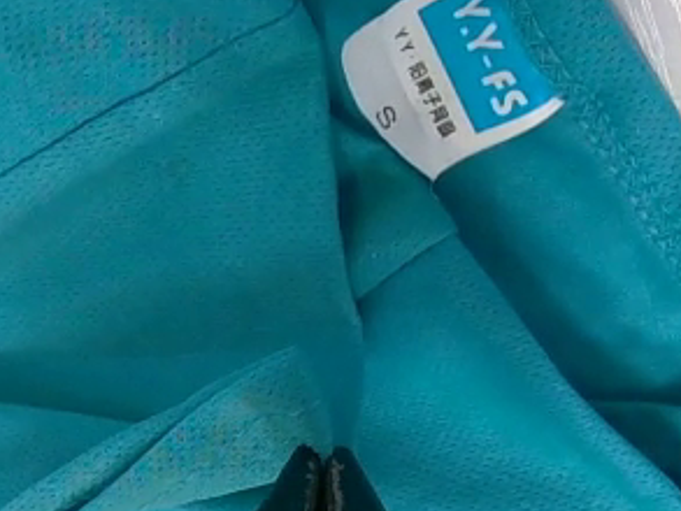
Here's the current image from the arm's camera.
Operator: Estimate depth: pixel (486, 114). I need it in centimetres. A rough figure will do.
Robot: 14 centimetres
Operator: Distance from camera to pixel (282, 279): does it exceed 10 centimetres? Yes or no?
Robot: yes
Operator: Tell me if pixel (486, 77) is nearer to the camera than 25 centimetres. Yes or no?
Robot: yes
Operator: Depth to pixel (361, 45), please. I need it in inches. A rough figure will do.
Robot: 5 inches
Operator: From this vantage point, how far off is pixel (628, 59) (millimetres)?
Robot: 132 millimetres
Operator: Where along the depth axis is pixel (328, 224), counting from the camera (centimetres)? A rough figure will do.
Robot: 15 centimetres
